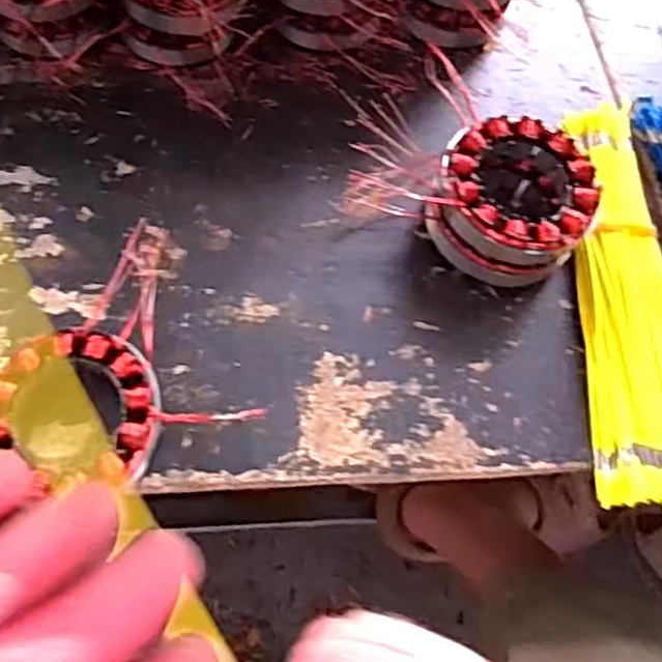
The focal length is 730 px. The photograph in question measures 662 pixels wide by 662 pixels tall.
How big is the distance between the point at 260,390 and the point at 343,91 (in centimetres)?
21.9

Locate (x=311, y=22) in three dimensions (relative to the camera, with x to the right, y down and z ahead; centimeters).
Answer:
(-1.4, -21.9, 48.0)

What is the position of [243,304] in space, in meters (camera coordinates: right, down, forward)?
(-0.054, -0.020, 0.434)

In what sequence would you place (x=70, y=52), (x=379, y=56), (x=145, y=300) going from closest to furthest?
1. (x=145, y=300)
2. (x=70, y=52)
3. (x=379, y=56)

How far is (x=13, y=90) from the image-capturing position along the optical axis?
1.514 ft

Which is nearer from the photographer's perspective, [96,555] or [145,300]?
[96,555]

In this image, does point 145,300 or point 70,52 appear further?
point 70,52

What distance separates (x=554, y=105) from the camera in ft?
1.681

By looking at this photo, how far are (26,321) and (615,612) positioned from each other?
0.456m

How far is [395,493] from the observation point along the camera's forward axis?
2.575ft

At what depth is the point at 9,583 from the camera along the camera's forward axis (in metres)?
0.178

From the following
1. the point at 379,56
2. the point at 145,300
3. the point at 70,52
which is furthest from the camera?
the point at 379,56

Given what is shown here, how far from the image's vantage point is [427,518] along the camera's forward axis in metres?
0.758

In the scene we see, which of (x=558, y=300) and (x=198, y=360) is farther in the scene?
(x=558, y=300)

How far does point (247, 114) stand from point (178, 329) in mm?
161

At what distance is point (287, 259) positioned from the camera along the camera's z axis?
0.450 meters

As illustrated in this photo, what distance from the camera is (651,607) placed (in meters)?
0.614

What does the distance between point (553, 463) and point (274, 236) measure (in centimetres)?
19.9

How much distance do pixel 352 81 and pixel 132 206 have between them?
0.598 ft

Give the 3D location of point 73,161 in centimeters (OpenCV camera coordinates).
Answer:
(-17.0, -11.2, 44.8)

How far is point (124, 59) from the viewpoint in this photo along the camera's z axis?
0.477 m

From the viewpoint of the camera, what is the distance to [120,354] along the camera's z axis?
384 millimetres

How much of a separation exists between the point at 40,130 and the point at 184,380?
0.651 feet
